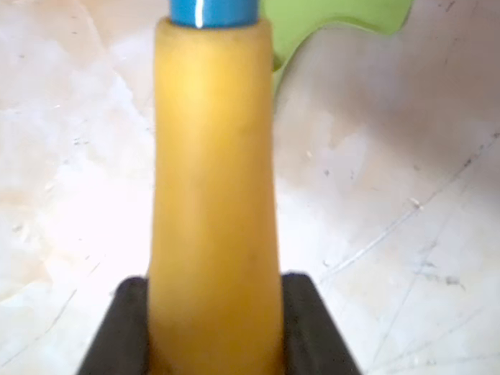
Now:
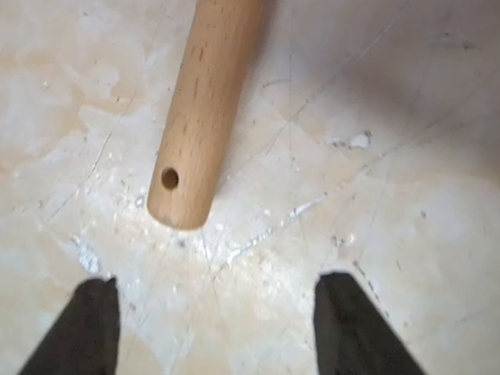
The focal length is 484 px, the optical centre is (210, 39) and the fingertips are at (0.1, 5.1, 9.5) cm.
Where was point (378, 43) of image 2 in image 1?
[360, 258]
